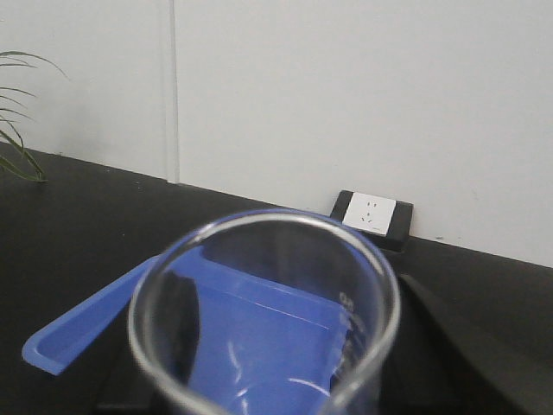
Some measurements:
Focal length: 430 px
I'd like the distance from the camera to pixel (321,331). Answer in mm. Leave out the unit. 118
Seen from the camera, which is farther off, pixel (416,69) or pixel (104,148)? pixel (104,148)
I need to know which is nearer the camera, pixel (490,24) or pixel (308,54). pixel (490,24)
